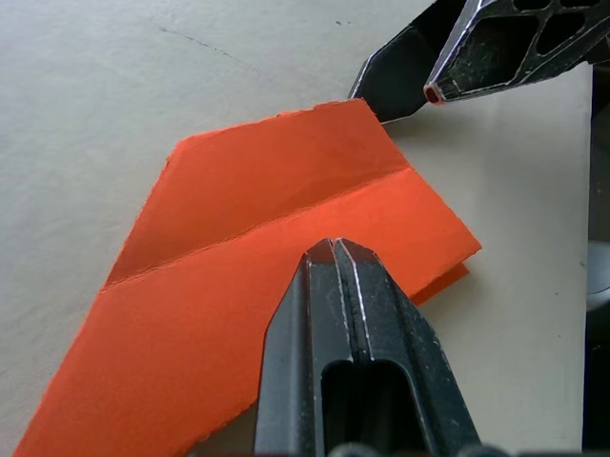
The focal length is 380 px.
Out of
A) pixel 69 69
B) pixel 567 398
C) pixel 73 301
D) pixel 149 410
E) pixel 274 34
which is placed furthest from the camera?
pixel 274 34

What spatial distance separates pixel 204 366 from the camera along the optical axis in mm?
83

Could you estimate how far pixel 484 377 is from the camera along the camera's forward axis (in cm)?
11.4

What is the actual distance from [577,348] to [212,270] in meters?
0.125

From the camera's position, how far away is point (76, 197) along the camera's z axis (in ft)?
0.369

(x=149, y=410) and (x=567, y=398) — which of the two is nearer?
(x=149, y=410)

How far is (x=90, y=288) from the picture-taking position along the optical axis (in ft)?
0.328

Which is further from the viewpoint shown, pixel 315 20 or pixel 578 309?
pixel 315 20

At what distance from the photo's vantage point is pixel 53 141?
121 millimetres

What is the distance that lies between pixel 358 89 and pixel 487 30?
0.058m

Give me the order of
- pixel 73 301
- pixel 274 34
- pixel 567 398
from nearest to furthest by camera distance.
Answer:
pixel 73 301 < pixel 567 398 < pixel 274 34

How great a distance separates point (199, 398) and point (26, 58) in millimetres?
137

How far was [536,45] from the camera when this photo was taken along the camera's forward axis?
99mm

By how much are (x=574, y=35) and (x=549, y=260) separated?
0.081m

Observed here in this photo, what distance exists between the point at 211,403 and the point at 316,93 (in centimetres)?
12.8

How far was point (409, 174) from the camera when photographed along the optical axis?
129mm

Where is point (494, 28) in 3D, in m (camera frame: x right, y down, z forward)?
(0.049, -0.051, 0.096)

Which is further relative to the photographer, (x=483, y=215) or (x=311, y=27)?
(x=311, y=27)

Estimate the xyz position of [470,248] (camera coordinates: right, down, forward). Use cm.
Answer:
(5.3, 0.7, 12.2)

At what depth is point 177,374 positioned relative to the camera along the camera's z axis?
0.081m

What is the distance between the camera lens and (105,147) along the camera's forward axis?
124mm

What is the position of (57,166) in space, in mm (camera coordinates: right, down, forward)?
(-77, -19, 116)
